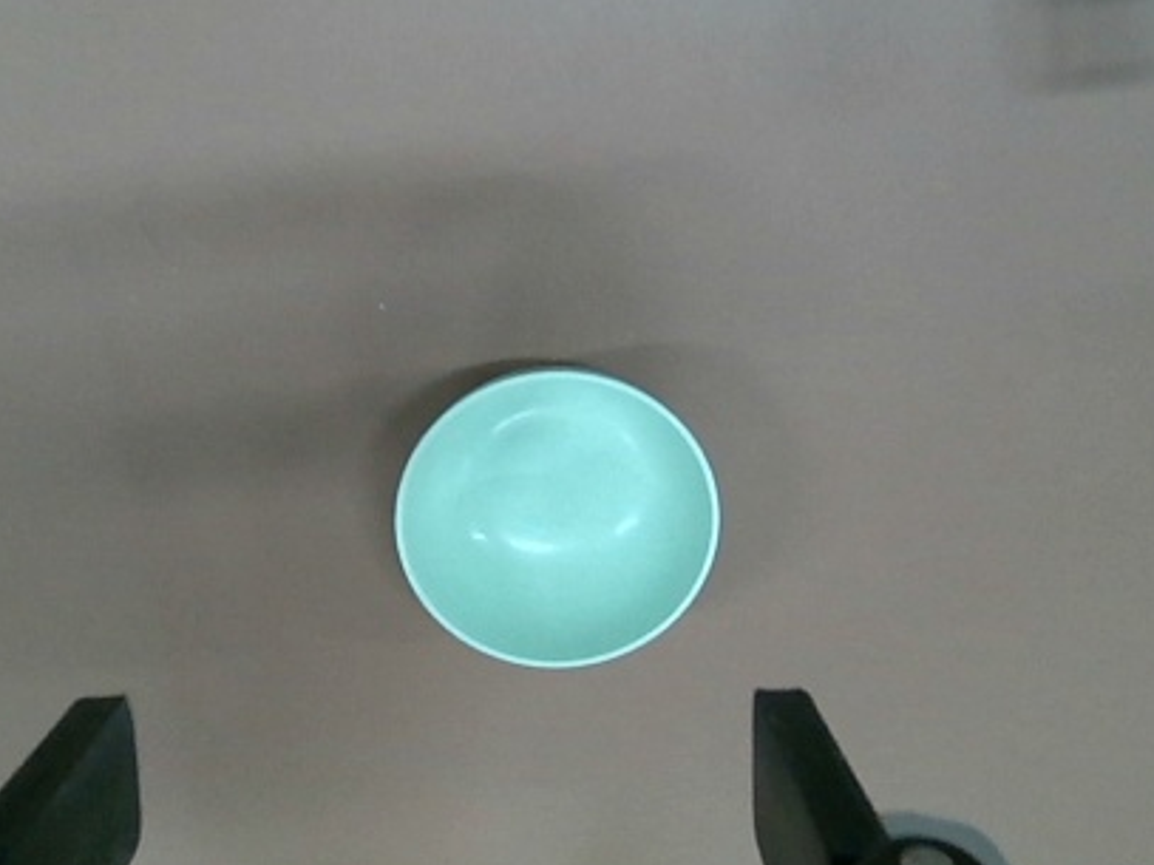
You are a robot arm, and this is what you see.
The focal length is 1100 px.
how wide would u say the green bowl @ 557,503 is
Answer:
13.7 cm
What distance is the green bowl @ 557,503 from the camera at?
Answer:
50.2 cm
